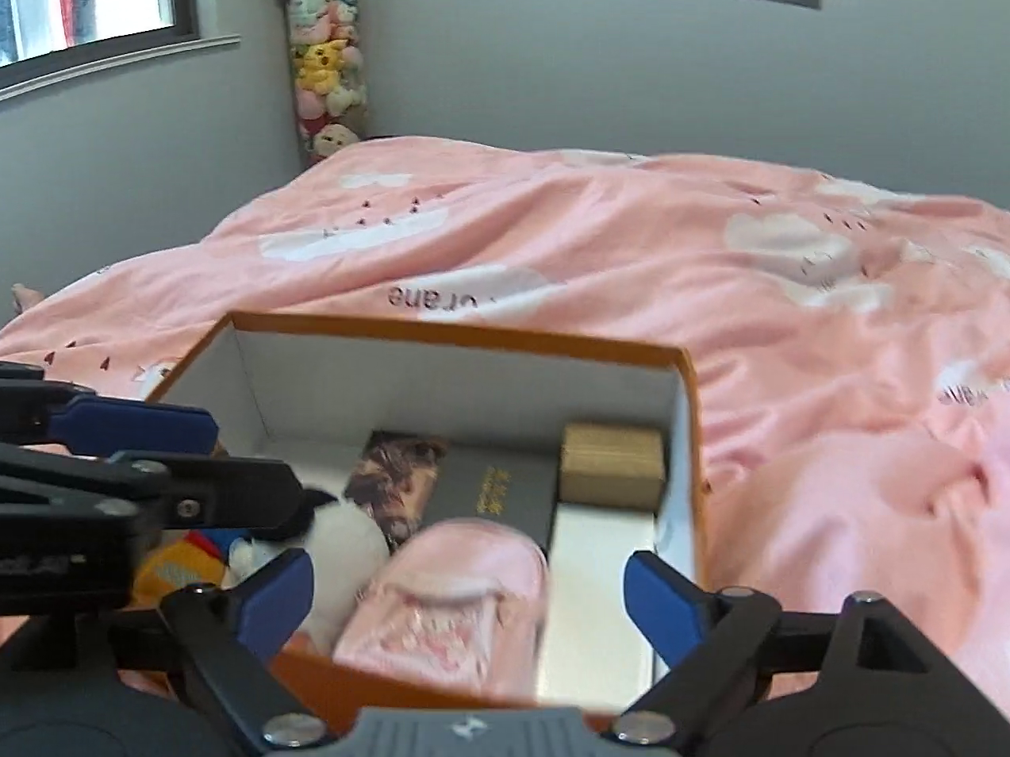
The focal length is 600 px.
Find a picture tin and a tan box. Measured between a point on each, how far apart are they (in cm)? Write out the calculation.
Picture tin: pixel (398, 478), depth ≈ 37.2 cm
Tan box: pixel (612, 460), depth ≈ 32.6 cm
Gap across the image ≈ 12.5 cm
Depth gap = 37.2 - 32.6 = 4.6 cm
Total distance = sqrt(gap across the image^2 + depth gap^2) = sqrt(12.5^2 + 4.6^2) = 13.3 cm
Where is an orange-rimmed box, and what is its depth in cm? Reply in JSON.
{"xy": [466, 332], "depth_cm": 34.0}
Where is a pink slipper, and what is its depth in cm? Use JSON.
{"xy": [454, 607], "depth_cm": 25.9}
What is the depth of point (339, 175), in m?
0.95
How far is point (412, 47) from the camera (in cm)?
184.9
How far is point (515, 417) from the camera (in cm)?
37.3
